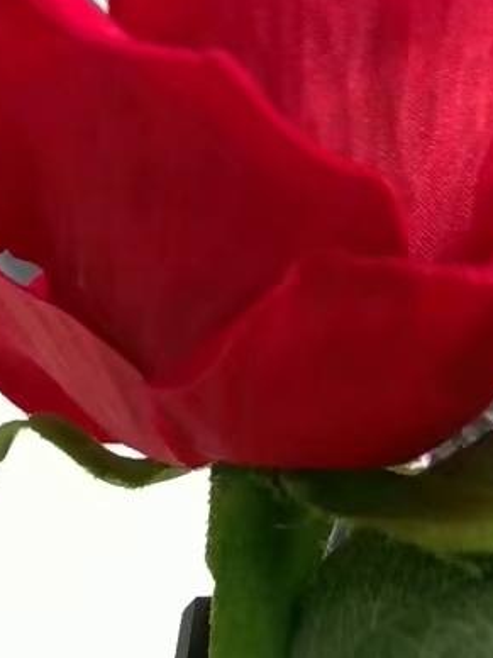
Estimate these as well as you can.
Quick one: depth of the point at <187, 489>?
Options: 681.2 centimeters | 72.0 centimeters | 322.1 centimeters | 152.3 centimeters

72.0 centimeters

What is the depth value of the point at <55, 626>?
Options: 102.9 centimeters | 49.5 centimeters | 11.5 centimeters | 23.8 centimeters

49.5 centimeters

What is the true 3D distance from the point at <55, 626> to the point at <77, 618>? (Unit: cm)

2.0 centimeters

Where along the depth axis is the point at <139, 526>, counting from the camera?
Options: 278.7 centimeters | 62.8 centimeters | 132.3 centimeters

62.8 centimeters

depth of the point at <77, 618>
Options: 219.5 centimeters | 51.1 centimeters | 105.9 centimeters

51.1 centimeters

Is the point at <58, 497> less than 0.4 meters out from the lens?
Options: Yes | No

No

